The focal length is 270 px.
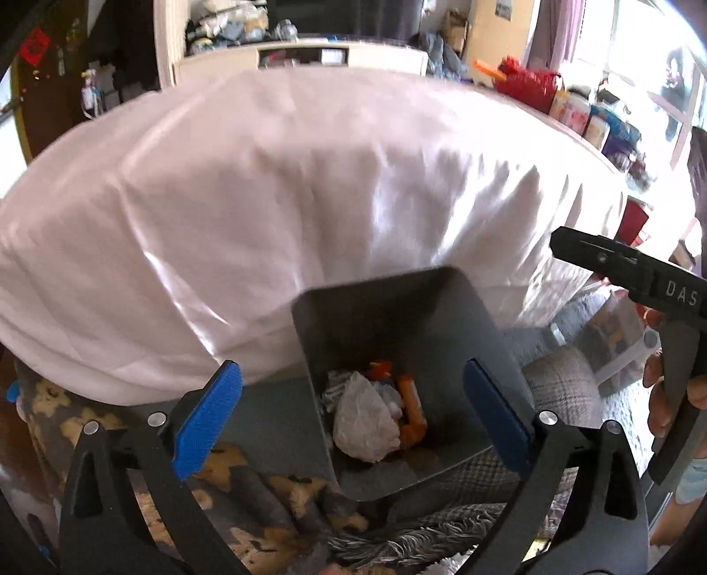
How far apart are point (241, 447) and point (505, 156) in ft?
1.479

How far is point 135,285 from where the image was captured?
0.502 feet

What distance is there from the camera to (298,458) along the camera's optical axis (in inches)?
12.55

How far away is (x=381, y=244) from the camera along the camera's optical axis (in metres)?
0.222

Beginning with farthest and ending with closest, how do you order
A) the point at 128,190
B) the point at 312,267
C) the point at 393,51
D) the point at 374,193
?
the point at 393,51 → the point at 312,267 → the point at 374,193 → the point at 128,190

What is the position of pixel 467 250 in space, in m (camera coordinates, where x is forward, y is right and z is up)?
(0.264, 0.117, 0.036)

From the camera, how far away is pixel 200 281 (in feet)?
0.588

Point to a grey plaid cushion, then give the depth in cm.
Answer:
[561,389], 26.2 cm

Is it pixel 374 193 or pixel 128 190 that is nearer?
pixel 128 190

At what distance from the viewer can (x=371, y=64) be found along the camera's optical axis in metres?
1.174

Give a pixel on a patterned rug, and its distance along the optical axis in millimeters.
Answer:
(274, 500), 251 millimeters

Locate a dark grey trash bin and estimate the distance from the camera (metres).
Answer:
(446, 318), 0.327 metres

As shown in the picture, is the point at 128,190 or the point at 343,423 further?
the point at 343,423

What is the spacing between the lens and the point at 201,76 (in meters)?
0.982

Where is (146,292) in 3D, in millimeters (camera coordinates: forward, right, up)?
(161, -156, -6)

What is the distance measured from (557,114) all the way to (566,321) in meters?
0.514

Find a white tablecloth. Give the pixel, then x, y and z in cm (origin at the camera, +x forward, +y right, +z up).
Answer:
[287,199], at (15.8, -4.1, 5.2)

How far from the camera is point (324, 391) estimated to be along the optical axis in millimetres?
379

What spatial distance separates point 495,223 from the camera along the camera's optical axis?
0.757ft

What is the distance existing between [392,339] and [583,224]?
314 millimetres

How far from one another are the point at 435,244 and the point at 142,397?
0.382 metres
